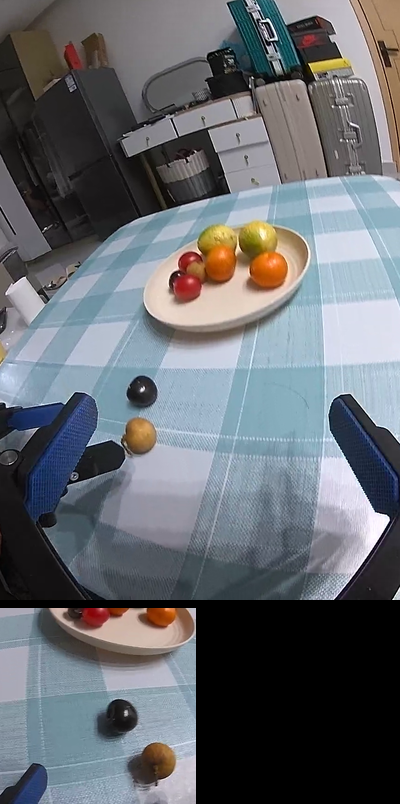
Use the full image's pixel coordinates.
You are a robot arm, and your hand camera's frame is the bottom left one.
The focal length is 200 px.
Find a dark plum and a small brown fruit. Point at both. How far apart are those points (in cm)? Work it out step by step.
Dark plum: pixel (122, 713), depth ~ 17.1 cm
Small brown fruit: pixel (158, 760), depth ~ 15.5 cm
Difference across the image ~ 4.7 cm
Depth difference = 17.1 - 15.5 = 1.6 cm
Straight-line distance = sqrt(difference across the image**2 + depth difference**2) = sqrt(4.7**2 + 1.6**2) = 5.0 cm
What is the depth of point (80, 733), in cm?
17.7
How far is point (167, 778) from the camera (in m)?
0.171
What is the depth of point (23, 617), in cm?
25.4
